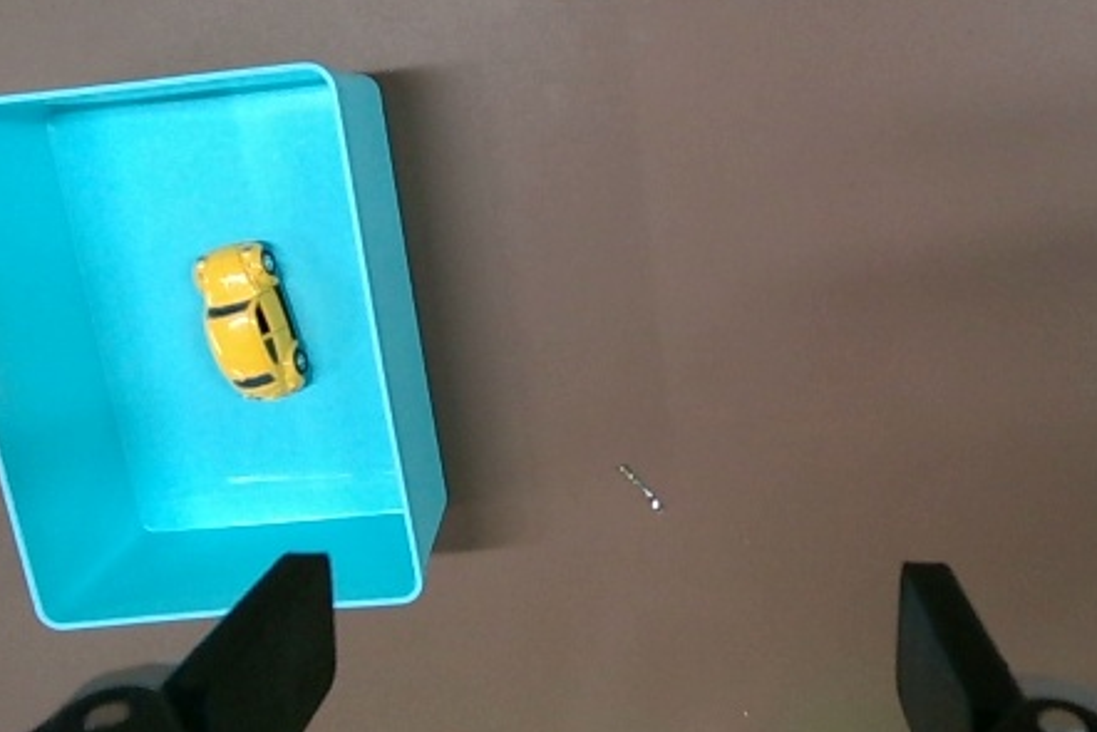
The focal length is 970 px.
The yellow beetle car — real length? 9.6cm
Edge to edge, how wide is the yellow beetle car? 4.9cm
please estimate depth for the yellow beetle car 57.2cm
